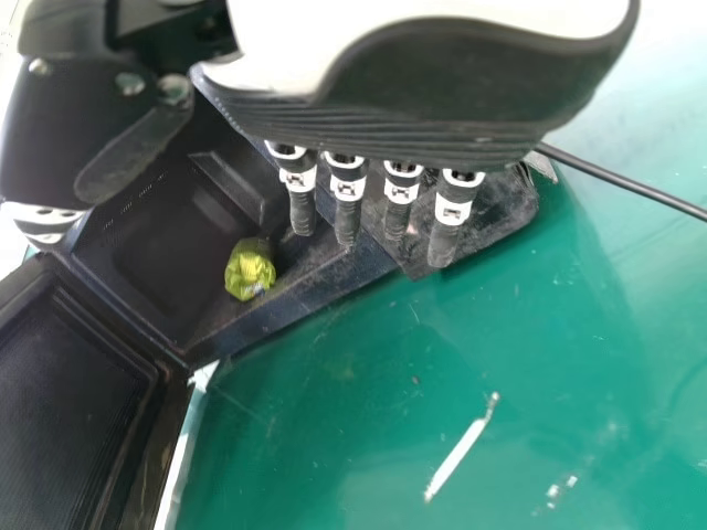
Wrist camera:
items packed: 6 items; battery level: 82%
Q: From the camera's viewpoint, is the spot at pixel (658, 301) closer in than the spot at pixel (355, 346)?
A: yes
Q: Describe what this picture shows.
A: A black and white robotic hand reaches over a green surface, with a small crumpled yellow-green item resting in a black container or tray beside it.
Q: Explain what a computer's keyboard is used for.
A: A keyboard is used to type text and enter commands into a computer.
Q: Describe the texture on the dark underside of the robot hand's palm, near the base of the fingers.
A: It has a series of parallel ridges running across it.
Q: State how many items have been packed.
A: 6 items have been packed.
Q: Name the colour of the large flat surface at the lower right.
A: Green
